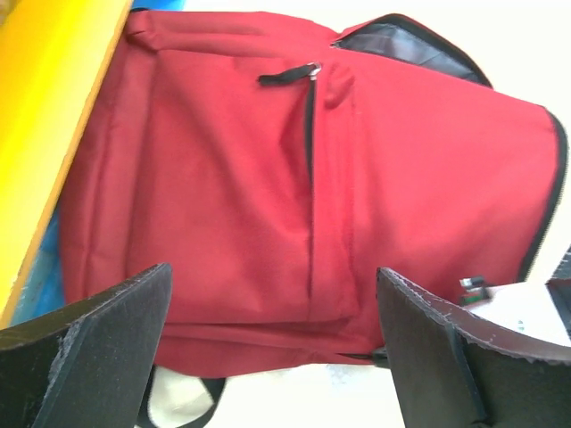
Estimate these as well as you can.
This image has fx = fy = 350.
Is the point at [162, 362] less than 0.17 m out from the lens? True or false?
false
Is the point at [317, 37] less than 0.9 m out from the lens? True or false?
true
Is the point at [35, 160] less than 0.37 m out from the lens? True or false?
true
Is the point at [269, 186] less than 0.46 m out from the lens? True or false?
true
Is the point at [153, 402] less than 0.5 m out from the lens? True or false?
true
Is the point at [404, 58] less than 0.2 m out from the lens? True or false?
false
